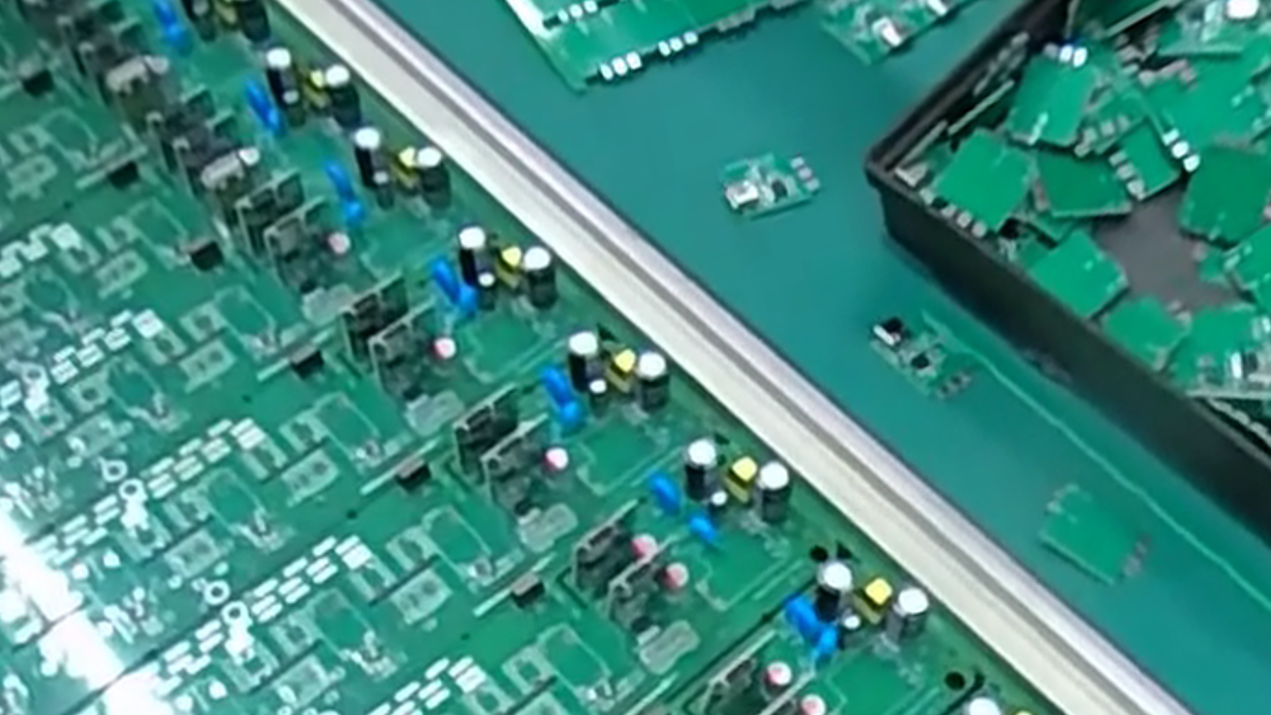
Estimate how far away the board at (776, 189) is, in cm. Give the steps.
Endpoints: (722, 196), (815, 172)
True size ≈ 2.8 cm
Size in pixels = sqrt((815 - 722)^2 + (196 - 172)^2) = 96 px
Focal length ≈ 1450 px
Depth = focal length * true size / size in pixels = 1450 * 2.8 / 96 = 42.3 cm
